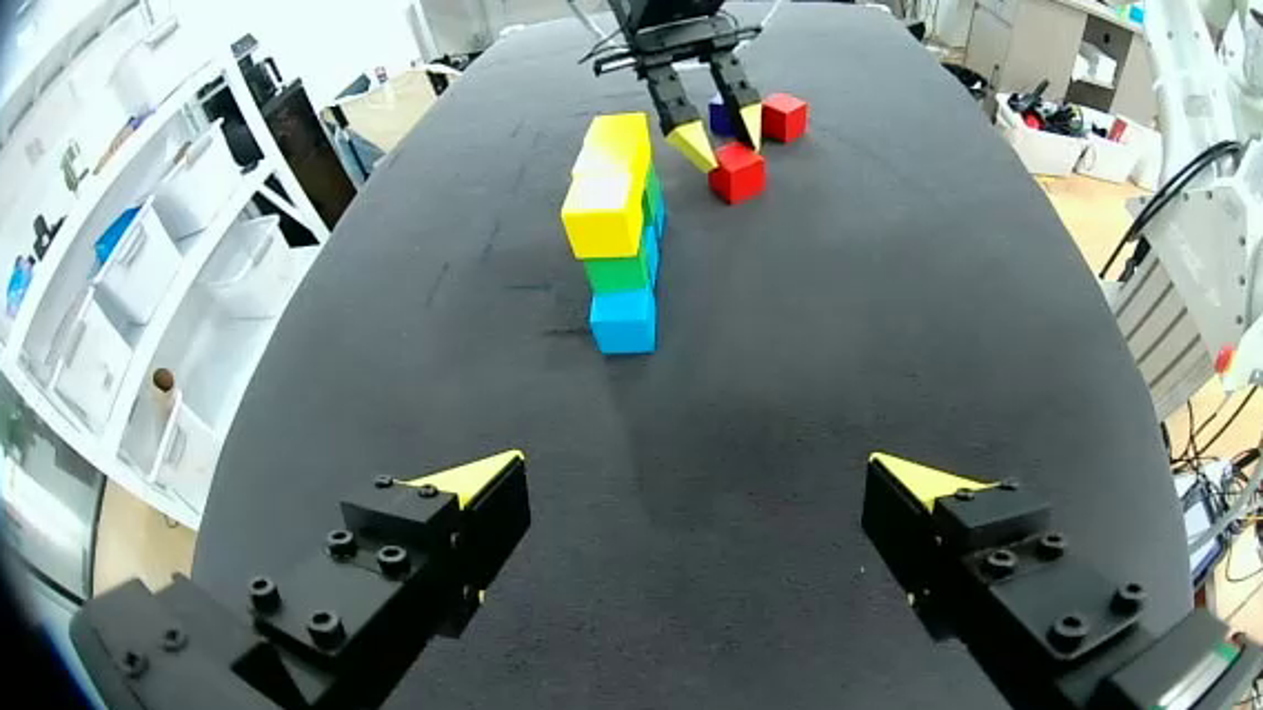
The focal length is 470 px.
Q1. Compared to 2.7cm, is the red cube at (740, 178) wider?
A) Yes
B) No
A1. A

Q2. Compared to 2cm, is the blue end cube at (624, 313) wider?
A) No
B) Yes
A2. B

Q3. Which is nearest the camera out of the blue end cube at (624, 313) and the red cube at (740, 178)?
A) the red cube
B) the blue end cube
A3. B

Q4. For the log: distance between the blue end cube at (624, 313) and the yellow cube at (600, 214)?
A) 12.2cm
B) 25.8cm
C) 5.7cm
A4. C

